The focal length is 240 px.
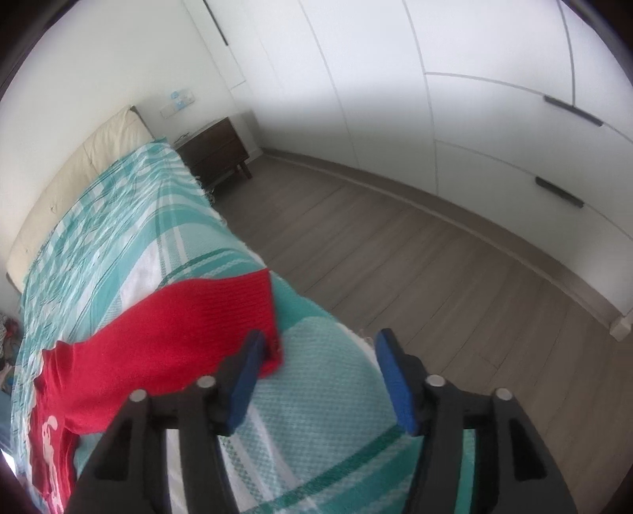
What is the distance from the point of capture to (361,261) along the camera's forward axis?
0.785 metres

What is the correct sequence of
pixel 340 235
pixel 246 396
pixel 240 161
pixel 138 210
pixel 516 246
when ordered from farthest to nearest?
pixel 240 161 > pixel 340 235 > pixel 516 246 > pixel 138 210 > pixel 246 396

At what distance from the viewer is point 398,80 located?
50.8 cm

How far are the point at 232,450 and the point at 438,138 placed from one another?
778 millimetres

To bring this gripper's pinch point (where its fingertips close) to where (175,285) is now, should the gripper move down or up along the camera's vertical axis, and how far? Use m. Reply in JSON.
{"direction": "up", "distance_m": 0.027}

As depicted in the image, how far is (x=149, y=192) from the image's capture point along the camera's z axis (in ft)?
1.550

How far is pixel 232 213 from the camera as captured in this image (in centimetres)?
128.0

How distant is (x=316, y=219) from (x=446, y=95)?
697 millimetres

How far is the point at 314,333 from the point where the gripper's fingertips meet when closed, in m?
0.005

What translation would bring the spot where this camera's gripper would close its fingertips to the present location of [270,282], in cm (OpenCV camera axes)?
(-3.2, -3.0, 2.6)

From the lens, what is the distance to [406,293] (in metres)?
0.662

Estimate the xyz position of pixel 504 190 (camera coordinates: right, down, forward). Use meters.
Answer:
(0.506, -0.223, 0.495)

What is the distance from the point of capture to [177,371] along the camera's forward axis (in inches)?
4.72

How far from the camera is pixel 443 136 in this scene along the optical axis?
0.549 metres

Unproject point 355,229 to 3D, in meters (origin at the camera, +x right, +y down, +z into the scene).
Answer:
(0.135, -0.161, 0.889)

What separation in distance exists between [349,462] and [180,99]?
1.978m

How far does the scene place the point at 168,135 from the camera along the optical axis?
1.281 metres

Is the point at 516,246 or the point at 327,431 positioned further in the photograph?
the point at 516,246

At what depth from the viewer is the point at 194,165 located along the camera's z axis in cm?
122.3

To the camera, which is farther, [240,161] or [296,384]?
[240,161]

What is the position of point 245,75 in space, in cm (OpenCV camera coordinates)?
(-43.9, -118.1, 105.7)

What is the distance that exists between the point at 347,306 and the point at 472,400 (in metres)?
0.636

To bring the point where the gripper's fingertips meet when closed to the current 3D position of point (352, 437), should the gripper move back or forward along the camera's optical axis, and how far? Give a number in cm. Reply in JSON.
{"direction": "back", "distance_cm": 4.1}

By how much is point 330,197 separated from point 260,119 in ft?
2.802

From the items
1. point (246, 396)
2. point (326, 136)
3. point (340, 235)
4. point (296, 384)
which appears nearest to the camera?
point (246, 396)

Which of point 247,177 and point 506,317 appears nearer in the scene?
point 506,317

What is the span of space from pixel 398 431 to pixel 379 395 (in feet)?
0.067
